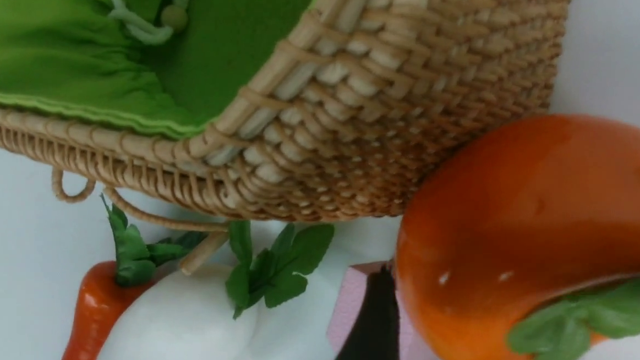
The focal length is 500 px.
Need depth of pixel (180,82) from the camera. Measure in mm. 327 mm.
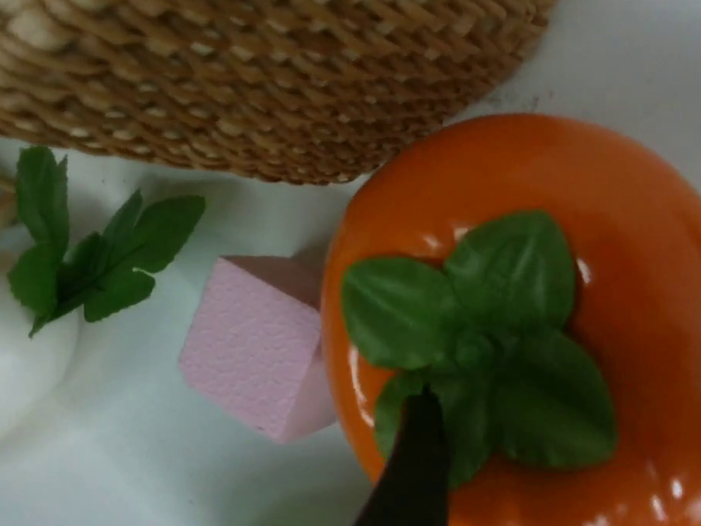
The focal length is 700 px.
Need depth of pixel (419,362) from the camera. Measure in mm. 123 mm.
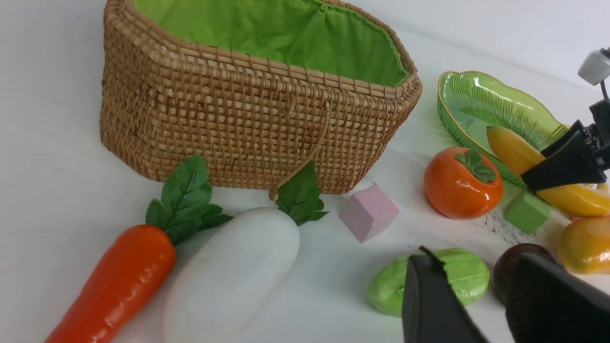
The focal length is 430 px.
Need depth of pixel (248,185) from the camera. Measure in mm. 387 mm.
